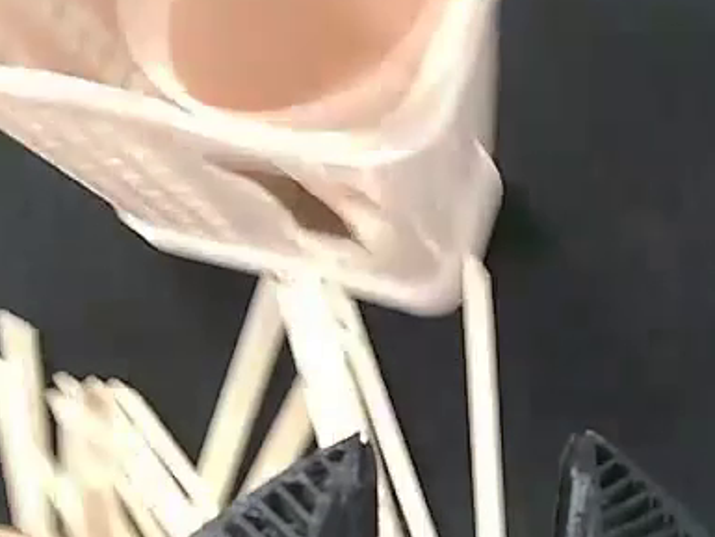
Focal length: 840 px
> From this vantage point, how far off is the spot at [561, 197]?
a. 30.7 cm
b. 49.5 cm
a
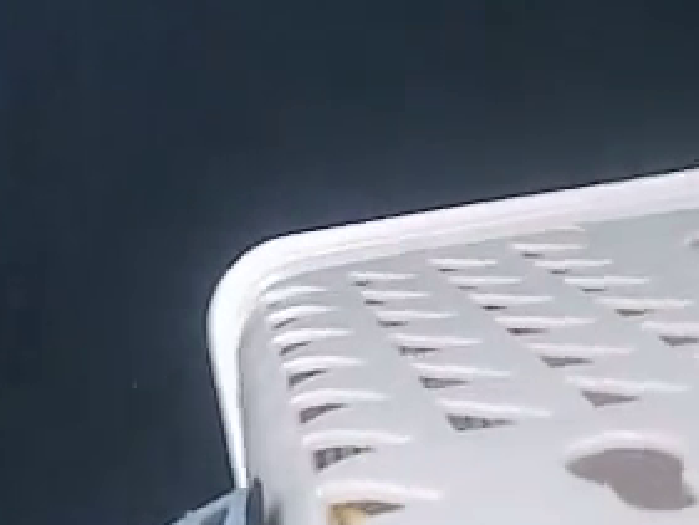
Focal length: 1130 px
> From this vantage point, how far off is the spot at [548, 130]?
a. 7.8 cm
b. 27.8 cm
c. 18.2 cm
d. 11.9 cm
b
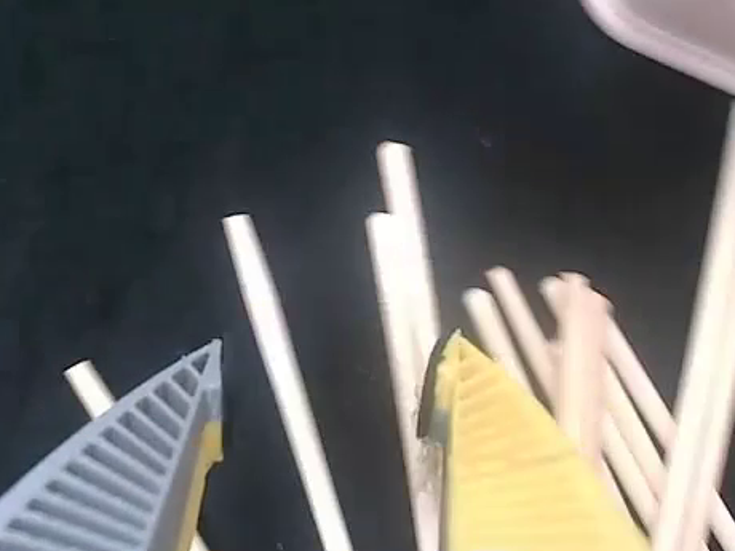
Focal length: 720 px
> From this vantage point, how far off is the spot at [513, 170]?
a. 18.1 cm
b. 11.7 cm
a
